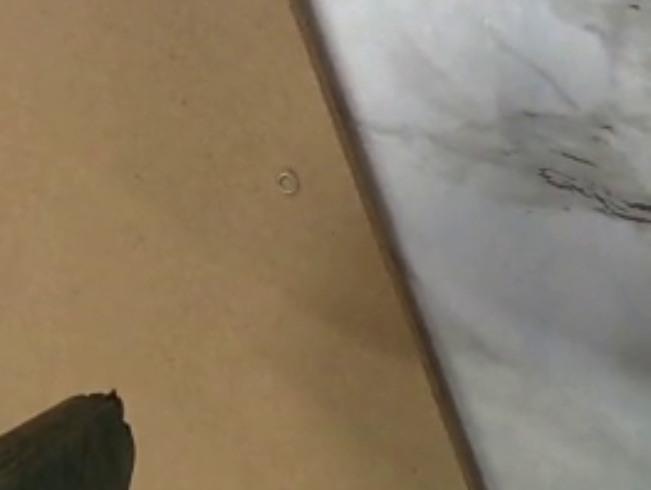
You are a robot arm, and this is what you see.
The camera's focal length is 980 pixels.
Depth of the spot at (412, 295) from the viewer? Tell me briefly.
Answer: 16.6 centimeters, roughly.
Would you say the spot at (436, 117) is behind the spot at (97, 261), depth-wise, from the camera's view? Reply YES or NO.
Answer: NO
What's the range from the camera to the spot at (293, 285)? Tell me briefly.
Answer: Estimated at 17.9 centimeters.
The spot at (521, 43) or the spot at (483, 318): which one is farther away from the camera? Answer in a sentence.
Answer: The spot at (483, 318) is further.
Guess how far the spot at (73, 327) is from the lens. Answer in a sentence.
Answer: The camera is 22.2 centimeters from the spot at (73, 327).
